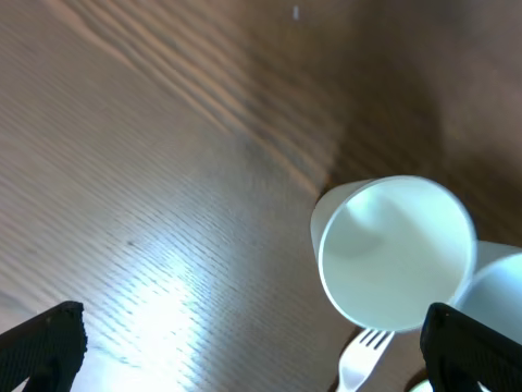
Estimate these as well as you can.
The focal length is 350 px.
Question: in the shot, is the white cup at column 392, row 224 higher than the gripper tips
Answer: yes

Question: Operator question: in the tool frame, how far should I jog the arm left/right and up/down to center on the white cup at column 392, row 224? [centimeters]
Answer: 10.3cm right, then 5.6cm down

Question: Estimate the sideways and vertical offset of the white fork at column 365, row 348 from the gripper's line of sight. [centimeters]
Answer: 9.0cm right, then 14.8cm down

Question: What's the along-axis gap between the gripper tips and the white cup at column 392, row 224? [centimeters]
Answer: about 14.6cm

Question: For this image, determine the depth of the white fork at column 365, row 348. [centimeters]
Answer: about 26.5cm

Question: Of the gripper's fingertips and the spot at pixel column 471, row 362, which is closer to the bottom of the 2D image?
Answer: the spot at pixel column 471, row 362

